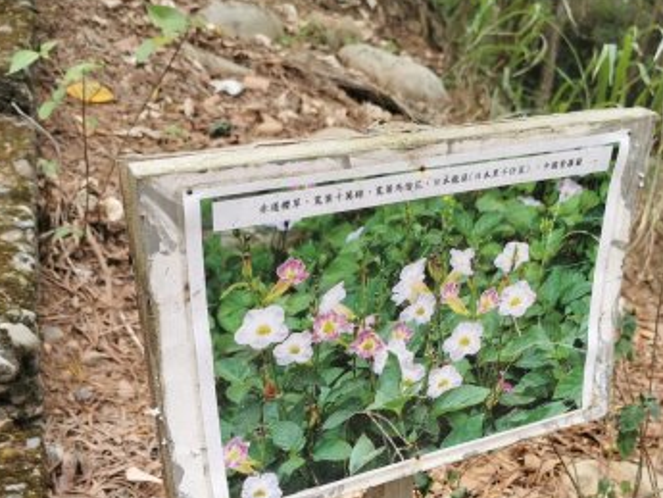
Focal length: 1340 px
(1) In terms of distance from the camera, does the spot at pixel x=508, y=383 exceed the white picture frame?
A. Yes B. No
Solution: A.
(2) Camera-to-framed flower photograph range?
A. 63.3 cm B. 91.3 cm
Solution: B.
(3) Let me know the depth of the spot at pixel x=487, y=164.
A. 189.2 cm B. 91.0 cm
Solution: B.
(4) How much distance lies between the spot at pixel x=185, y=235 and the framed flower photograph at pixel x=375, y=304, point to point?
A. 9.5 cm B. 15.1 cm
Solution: B.
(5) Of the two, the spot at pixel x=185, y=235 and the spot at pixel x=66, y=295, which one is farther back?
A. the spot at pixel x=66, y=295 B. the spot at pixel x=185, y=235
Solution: A.
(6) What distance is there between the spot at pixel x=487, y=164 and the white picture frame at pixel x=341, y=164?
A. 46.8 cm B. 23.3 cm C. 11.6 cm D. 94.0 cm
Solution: C.
